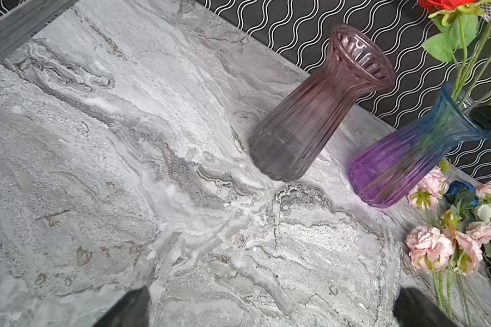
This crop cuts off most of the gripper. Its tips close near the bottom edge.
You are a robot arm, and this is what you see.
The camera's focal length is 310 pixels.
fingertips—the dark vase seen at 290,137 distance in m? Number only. 0.337
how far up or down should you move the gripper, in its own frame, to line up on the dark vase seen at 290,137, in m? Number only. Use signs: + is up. -0.105
